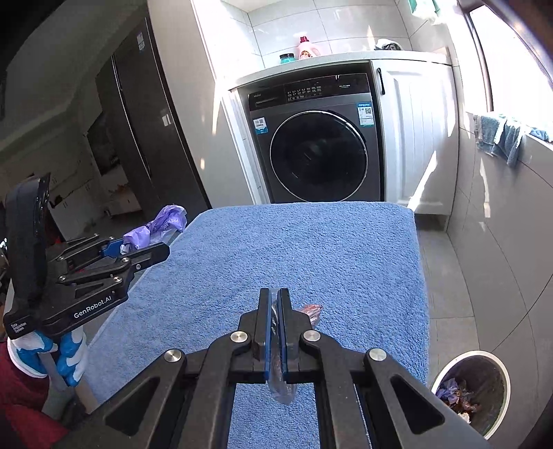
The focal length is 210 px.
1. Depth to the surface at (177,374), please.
about 6 centimetres
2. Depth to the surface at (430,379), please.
about 44 centimetres
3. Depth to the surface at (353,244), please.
about 37 centimetres
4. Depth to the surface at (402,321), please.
about 22 centimetres
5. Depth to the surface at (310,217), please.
about 48 centimetres
